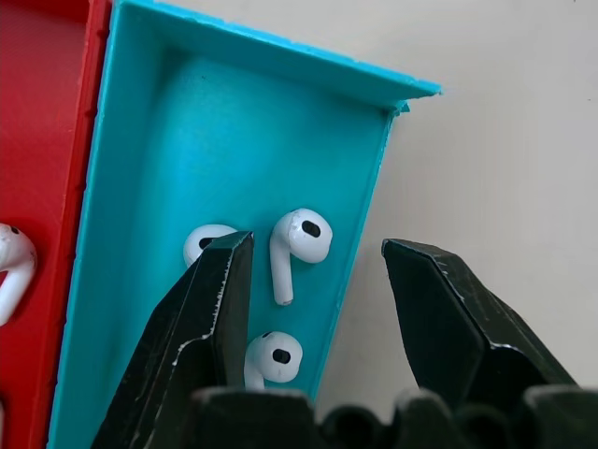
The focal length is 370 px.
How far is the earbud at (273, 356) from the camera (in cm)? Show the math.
Actual span ≈ 1.4 cm
Edge pixels: (273, 332), (273, 381)
Span in the image = 381 - 332 = 49 px
Distance from the camera = focal length × actual span / span in the image = 370 × 1.4 / 49 = 10.6 cm
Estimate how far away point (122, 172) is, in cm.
9.4
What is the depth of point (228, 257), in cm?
8.5
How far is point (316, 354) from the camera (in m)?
0.122
